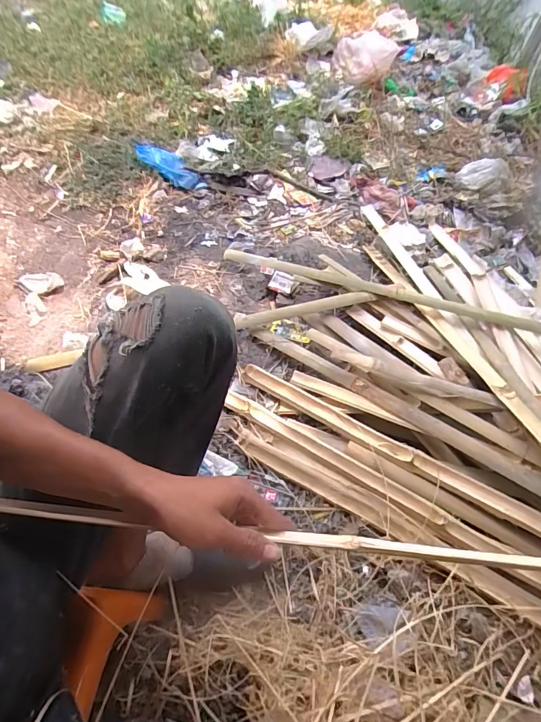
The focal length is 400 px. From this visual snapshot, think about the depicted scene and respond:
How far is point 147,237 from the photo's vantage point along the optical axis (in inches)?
45.36

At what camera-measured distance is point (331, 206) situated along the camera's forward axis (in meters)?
1.330

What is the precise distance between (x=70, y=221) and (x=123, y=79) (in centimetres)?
72.4

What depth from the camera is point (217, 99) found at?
4.948 feet

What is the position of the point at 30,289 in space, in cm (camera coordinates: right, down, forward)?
(-59.2, -17.6, 99.1)

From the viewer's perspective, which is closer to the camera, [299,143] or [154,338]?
[154,338]

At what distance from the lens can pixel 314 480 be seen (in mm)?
790

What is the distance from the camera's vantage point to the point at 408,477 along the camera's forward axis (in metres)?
0.765

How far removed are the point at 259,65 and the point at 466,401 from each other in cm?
159.8

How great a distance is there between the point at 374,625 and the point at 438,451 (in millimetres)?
329

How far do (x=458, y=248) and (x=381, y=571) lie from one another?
101.1 cm

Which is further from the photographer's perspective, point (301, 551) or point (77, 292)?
point (77, 292)

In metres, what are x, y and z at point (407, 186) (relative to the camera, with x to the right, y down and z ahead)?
(0.485, -0.620, 1.429)

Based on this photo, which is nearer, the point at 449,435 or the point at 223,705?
the point at 223,705

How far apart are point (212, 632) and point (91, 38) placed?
2131mm

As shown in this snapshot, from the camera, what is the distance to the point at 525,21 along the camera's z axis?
80.46 inches

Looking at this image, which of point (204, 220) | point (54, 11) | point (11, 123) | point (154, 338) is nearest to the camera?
point (154, 338)

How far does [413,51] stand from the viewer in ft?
6.240

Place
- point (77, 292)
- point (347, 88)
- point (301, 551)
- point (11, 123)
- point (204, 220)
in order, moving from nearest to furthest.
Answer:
point (301, 551) < point (77, 292) < point (204, 220) < point (11, 123) < point (347, 88)

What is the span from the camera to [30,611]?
36.7 centimetres

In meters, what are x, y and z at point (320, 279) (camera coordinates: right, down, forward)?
(0.130, -0.212, 1.043)

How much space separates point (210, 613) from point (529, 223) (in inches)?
57.27

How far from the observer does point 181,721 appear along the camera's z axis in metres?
0.600
